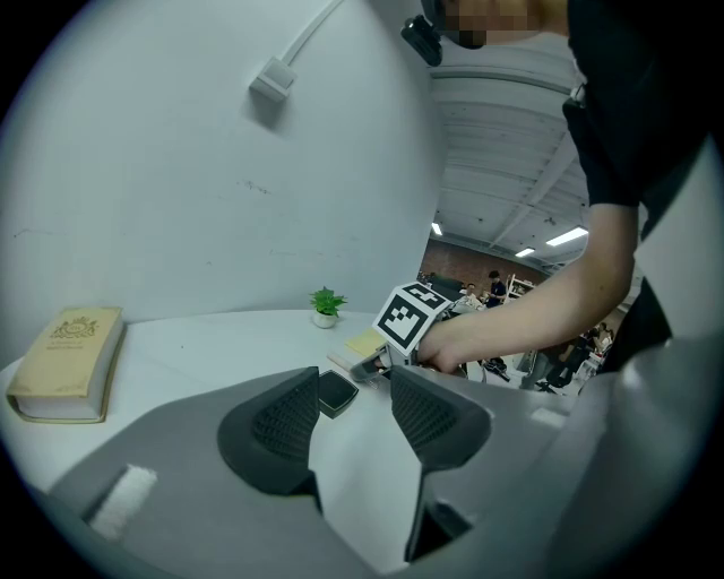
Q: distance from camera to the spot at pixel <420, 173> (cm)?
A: Estimated at 111.8 cm.
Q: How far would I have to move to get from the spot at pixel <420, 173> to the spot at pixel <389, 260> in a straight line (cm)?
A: Roughly 73.5 cm.
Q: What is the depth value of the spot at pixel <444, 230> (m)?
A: The depth is 4.665 m.
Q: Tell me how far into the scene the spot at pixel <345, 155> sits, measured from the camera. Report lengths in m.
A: 0.518 m or so.
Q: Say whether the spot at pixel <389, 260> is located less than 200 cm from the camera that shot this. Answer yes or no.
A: yes
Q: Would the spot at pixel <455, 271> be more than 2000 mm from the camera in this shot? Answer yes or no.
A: yes
